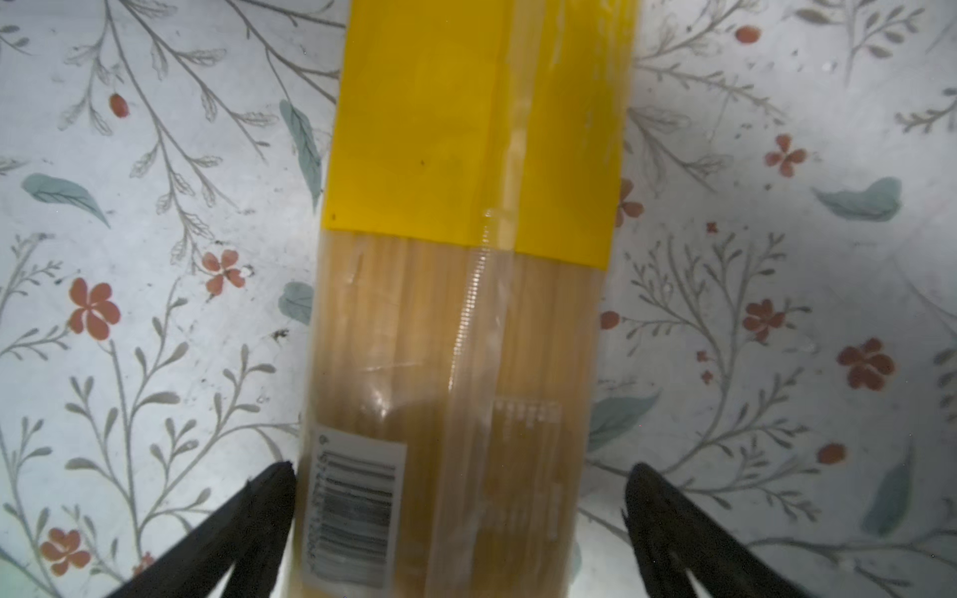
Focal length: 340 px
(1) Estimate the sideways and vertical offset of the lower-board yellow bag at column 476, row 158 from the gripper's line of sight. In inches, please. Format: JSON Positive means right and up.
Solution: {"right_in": 0.2, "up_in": 3.1}
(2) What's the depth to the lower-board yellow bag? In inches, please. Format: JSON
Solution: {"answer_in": 3.1}
